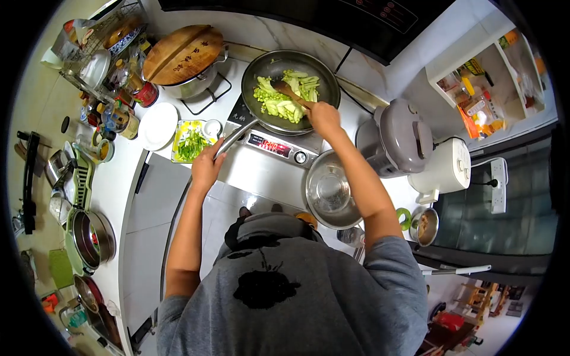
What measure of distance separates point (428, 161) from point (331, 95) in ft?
1.60

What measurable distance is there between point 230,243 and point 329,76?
60.8 centimetres

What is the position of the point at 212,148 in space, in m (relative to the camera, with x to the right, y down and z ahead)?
(-0.191, -0.051, 0.451)

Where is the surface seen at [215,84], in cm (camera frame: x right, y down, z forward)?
(-28.6, -34.1, 64.6)

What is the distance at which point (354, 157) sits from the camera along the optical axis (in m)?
0.39

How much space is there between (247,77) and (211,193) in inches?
40.38

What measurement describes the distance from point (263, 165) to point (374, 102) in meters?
0.57

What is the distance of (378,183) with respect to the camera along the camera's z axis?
14.28 inches

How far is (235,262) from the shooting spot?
0.886ft

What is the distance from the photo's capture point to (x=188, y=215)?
371 millimetres

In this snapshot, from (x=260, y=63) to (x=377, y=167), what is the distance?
605 mm

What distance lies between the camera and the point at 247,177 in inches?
25.65

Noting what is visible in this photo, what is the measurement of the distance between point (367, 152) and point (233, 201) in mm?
1051

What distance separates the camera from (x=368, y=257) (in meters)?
0.26

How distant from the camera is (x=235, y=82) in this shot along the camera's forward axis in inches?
27.63

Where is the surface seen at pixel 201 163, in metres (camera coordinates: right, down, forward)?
(-0.207, -0.011, 0.419)

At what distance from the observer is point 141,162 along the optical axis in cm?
60.8

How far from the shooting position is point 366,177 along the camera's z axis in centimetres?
36.8
